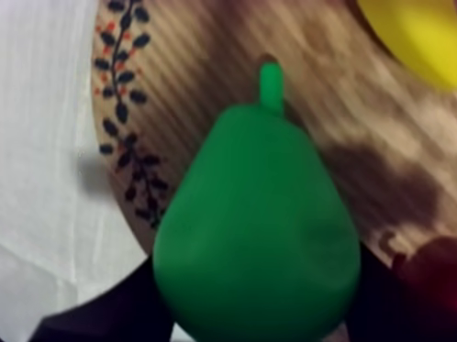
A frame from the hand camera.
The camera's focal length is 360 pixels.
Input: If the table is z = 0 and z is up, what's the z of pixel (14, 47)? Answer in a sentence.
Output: Its height is 0.0 cm.
